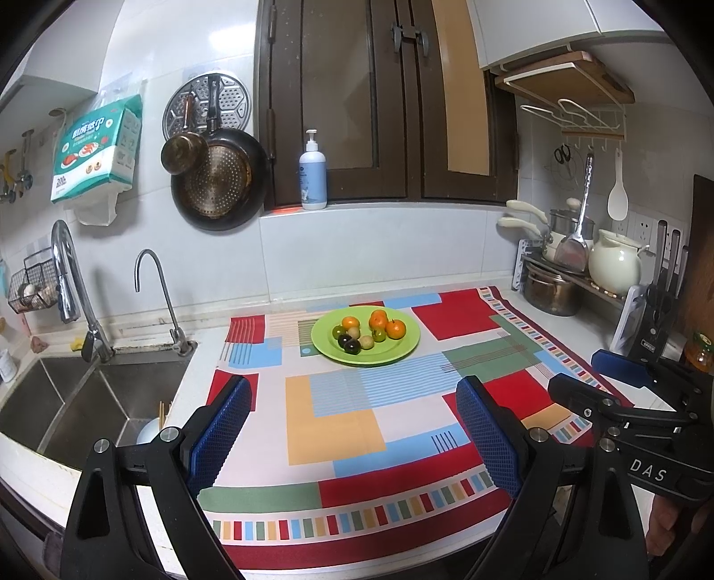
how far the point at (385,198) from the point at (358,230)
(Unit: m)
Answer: roughly 0.132 meters
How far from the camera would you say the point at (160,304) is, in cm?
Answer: Roughly 57.7 centimeters from the viewpoint.
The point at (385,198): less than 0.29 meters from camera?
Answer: no
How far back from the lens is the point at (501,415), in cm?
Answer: That's 8.0 centimeters.
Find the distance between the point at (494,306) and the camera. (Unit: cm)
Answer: Estimated at 66.2 centimeters.
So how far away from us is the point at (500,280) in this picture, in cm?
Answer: Roughly 74.4 centimeters.
